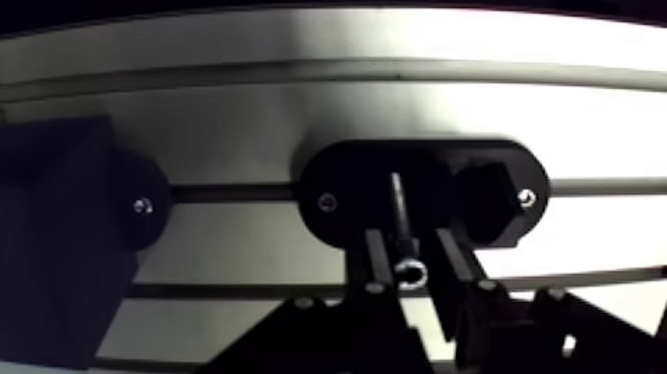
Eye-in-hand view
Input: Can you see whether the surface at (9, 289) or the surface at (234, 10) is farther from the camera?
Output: The surface at (234, 10)
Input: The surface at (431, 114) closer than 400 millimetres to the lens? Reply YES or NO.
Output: YES
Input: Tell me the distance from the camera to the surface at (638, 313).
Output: 248 millimetres
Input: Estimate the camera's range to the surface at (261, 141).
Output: 209 millimetres
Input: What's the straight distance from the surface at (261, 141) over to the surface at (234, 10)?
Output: 53 millimetres
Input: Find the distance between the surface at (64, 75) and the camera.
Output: 196 millimetres
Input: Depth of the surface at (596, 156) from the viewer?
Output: 213 millimetres
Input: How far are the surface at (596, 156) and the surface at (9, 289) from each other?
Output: 238 millimetres
